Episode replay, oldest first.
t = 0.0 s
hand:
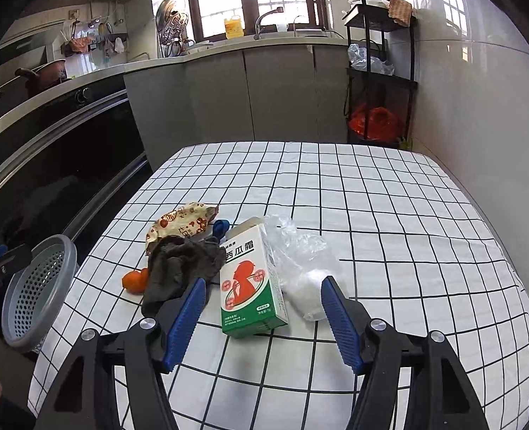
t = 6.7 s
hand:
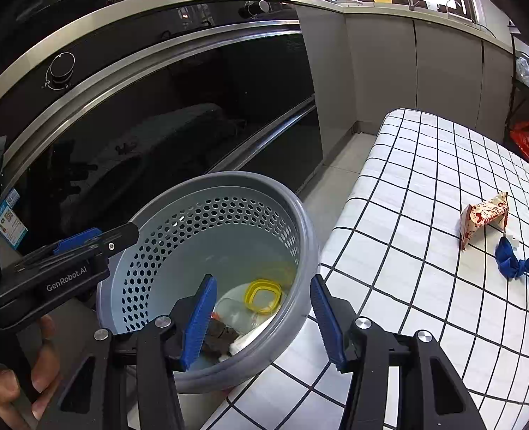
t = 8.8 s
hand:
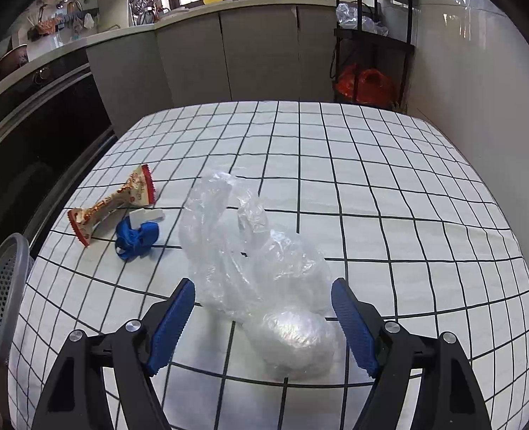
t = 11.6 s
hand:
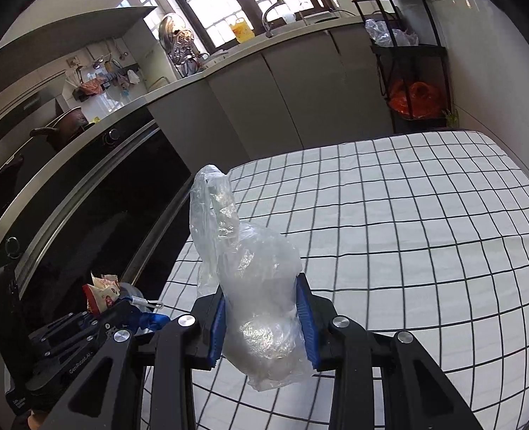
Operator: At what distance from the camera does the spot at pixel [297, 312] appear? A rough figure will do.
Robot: 101 mm.
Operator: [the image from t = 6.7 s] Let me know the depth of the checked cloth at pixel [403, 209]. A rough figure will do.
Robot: 205 mm.
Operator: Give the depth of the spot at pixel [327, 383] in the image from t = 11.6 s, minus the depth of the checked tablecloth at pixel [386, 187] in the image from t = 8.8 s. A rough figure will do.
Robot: -66 mm.
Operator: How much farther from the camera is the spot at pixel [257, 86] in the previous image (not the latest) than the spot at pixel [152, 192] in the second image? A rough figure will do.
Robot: 601 mm.
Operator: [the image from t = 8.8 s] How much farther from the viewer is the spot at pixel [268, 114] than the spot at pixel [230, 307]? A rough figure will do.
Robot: 230 mm.
